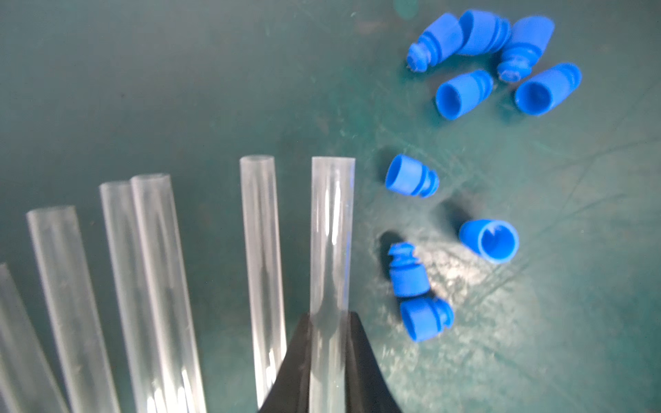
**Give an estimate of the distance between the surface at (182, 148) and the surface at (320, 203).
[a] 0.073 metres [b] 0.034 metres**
[a] 0.073 metres

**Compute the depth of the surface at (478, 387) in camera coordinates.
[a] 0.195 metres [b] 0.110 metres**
[b] 0.110 metres

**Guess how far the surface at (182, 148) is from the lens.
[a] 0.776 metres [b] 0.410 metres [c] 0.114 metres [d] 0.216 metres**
[c] 0.114 metres

